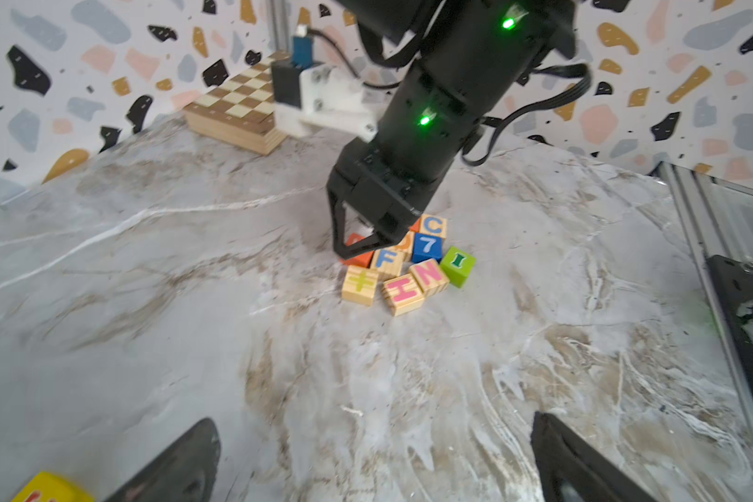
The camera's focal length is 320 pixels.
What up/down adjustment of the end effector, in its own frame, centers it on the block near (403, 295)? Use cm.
down 7.4 cm
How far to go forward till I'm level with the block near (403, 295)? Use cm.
18.1 cm
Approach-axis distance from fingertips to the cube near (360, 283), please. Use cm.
18.8 cm
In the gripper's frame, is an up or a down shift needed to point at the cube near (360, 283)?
down
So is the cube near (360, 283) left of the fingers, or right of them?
left
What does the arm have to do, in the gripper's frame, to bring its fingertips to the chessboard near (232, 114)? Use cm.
left 19.2 cm / up 5.5 cm / forward 38.8 cm
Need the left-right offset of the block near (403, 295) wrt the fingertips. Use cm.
right 2.4 cm
